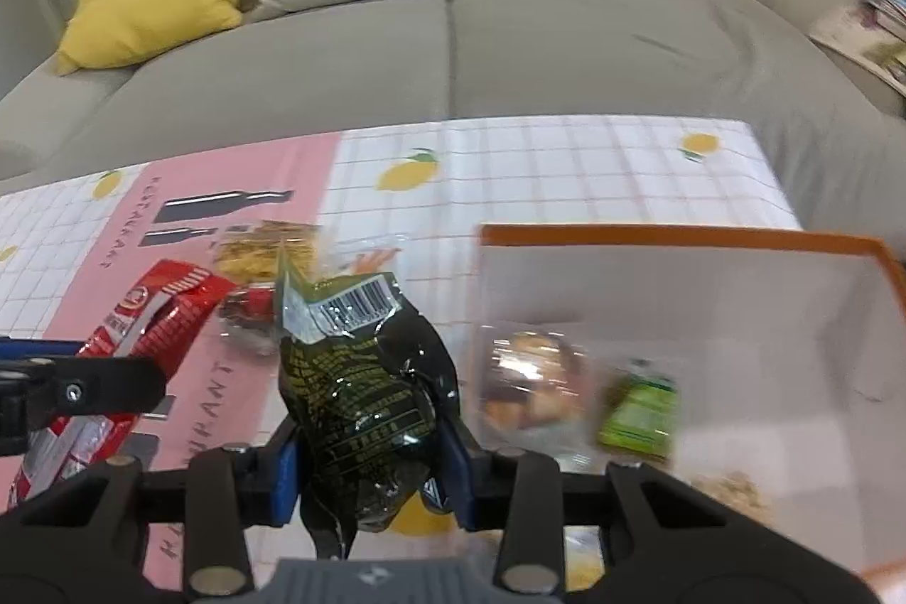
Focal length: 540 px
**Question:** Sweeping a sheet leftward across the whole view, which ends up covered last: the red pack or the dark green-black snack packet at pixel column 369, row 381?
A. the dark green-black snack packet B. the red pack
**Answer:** B.

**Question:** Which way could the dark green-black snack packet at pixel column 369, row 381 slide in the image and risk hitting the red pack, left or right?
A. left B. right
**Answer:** A.

